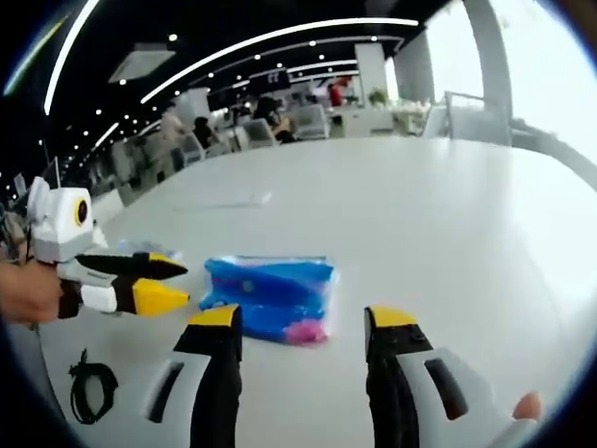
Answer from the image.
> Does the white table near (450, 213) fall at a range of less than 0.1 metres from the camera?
No.
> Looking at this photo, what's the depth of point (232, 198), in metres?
0.460 metres.
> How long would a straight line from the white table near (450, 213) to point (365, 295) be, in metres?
0.208 metres.
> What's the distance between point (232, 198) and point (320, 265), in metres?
0.348 metres.
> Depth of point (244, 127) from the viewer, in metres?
2.228 metres.
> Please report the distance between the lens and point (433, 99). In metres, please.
2.779 metres.
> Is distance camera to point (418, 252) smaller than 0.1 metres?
No.
